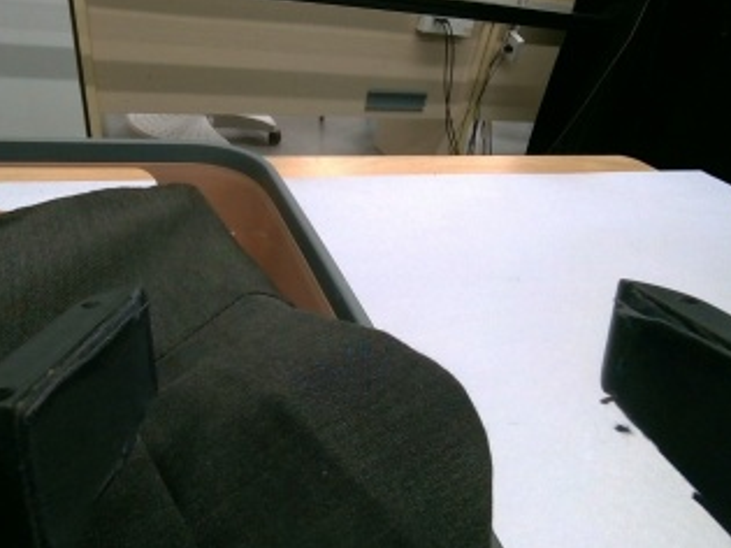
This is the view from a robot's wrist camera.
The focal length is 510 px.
The z-distance from the camera to the dark folded garment near column 182, row 379 is 121 mm.
The picture puts the spot at column 189, row 217 at a depth of 232 mm.
Seen from the camera, the spot at column 630, row 498 lies at a depth of 234 mm.
From where the picture was taken, the spot at column 319, row 337 is about 120 mm away.
Of the spot at column 45, row 426 and the spot at column 402, row 177, the more distant from the viewpoint is the spot at column 402, row 177.
The spot at column 40, row 405 sits 58 mm from the camera.
